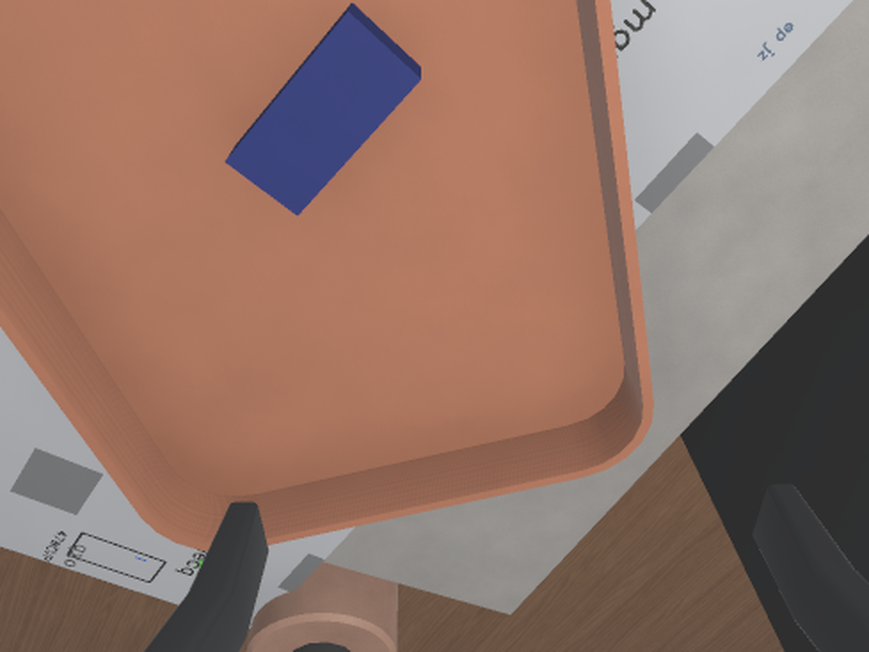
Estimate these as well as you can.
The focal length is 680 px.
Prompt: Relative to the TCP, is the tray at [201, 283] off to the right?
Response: no

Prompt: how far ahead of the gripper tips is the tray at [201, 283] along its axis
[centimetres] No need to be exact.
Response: 17cm

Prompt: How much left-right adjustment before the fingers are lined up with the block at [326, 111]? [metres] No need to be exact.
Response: left by 0.05m

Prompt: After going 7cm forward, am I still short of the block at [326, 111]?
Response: yes

